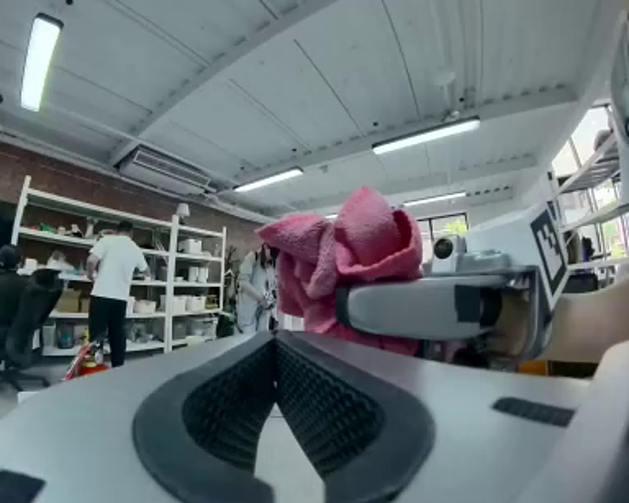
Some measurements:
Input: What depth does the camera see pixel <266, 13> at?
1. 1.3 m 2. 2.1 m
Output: 1
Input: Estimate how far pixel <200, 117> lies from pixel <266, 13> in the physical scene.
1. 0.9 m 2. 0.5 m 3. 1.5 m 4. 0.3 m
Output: 3
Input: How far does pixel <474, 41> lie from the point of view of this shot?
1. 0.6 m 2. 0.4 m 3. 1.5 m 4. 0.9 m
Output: 3
